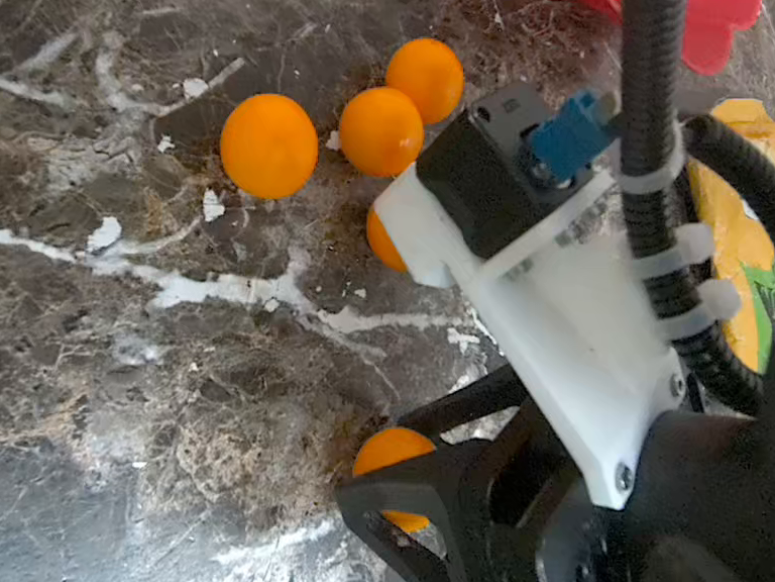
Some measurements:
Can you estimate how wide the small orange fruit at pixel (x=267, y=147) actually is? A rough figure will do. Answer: 33 mm.
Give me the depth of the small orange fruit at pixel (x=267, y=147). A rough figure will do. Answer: 220 mm.
